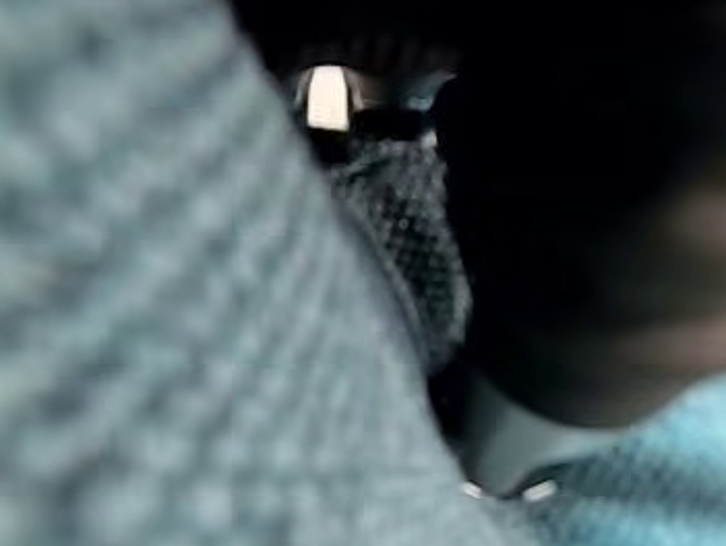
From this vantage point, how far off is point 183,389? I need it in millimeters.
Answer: 42
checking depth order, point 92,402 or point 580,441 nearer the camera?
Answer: point 92,402
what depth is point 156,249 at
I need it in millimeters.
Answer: 45
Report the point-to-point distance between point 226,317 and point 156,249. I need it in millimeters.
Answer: 7
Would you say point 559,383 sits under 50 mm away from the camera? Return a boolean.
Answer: false
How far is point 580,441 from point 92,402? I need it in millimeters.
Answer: 56
